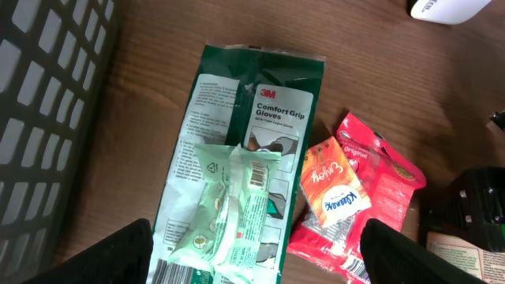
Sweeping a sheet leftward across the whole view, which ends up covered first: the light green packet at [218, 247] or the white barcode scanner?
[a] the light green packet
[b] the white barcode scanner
b
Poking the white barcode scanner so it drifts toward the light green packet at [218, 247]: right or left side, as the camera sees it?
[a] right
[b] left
a
